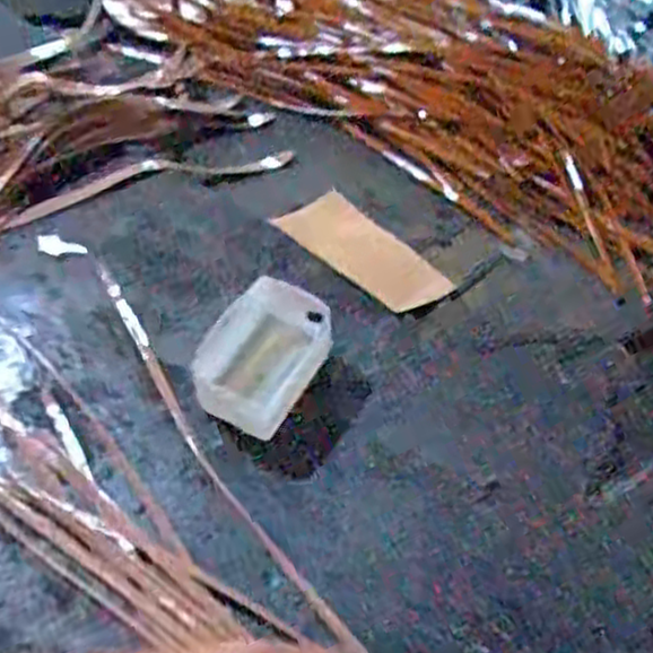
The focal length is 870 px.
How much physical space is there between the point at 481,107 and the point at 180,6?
1.125 ft

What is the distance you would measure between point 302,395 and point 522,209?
0.981 ft

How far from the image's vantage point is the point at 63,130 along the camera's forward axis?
815 millimetres

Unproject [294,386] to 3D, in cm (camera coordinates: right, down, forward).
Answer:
(-2.3, 4.3, 62.6)

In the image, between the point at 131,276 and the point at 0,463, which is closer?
the point at 0,463

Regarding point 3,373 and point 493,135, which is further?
point 493,135

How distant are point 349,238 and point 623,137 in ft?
0.95

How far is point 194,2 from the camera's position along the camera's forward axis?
3.102 ft

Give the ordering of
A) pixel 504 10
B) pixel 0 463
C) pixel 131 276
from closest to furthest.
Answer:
1. pixel 0 463
2. pixel 131 276
3. pixel 504 10

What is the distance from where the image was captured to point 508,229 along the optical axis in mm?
781

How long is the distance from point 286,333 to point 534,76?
0.41m

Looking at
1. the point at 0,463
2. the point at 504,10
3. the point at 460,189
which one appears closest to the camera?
the point at 0,463

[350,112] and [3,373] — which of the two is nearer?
[3,373]

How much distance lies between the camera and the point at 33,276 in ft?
2.32

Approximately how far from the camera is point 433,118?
85.7cm

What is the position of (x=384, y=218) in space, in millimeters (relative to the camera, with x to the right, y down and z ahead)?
(53, -97, 788)

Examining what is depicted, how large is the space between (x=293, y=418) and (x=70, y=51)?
1.637 ft

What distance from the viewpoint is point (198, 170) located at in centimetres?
80.4

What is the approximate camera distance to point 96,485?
1.983 feet

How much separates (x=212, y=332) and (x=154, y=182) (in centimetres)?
20.2

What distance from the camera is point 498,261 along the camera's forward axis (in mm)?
755

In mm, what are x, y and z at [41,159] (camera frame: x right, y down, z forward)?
(-255, -149, 786)

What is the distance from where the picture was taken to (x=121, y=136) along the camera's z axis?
0.83m
